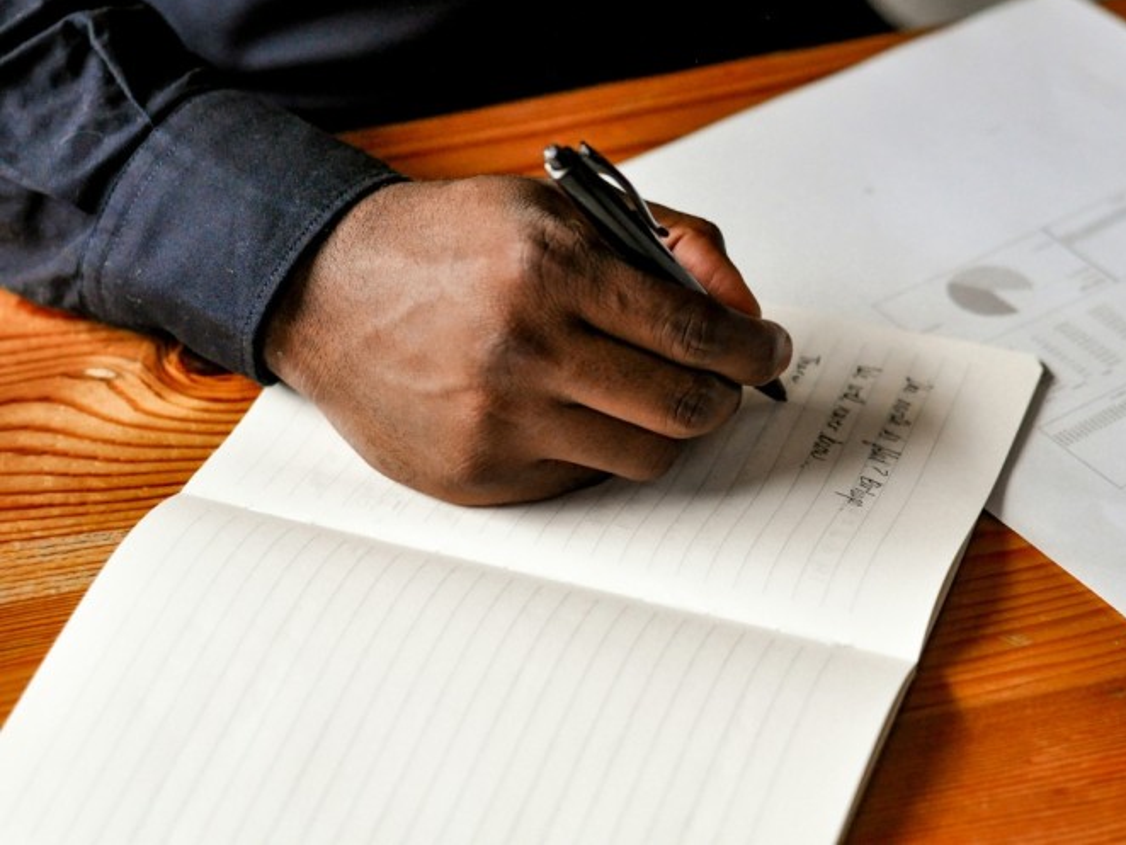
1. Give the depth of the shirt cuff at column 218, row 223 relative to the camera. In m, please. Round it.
0.62 m
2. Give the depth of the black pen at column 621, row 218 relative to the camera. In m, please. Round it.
0.57 m
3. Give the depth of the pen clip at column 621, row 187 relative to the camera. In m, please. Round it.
0.61 m
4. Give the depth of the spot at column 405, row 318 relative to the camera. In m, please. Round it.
0.59 m
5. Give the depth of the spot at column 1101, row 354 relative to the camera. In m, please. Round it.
0.63 m
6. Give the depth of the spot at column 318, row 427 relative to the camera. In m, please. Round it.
0.61 m
